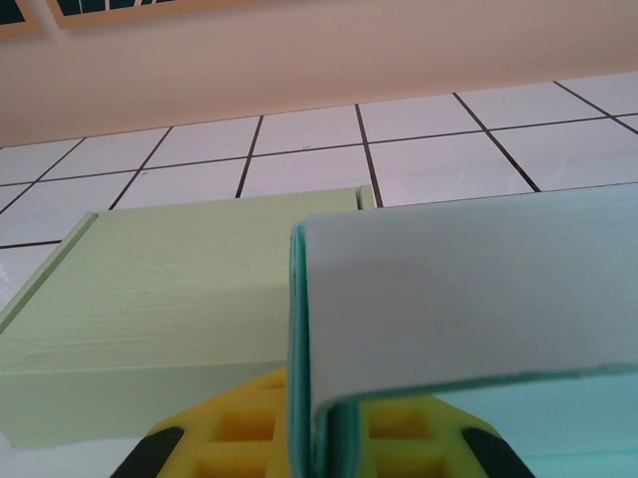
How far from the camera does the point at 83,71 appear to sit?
0.428m

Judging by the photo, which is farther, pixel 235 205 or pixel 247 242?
pixel 235 205

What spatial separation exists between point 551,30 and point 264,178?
34.1 cm

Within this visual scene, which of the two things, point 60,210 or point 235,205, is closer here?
point 235,205

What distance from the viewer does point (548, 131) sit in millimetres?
310

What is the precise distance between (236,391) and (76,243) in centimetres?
15.9

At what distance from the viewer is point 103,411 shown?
0.147m

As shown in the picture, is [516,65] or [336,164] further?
[516,65]

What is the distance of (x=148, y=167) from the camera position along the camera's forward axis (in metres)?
0.348

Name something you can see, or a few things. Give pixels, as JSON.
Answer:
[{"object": "paper box", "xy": [469, 300]}]

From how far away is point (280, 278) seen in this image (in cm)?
15.4

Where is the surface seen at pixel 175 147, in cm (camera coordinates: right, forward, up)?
(-13.6, 37.8, 9.0)

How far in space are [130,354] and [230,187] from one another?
0.185 m

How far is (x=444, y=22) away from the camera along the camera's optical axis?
39.7cm

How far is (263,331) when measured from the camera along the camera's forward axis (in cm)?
13.5

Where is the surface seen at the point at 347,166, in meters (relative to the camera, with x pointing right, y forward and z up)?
(0.023, 0.305, 0.057)

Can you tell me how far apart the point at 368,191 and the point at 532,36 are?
34.2 centimetres

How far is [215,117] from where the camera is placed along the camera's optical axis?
437mm
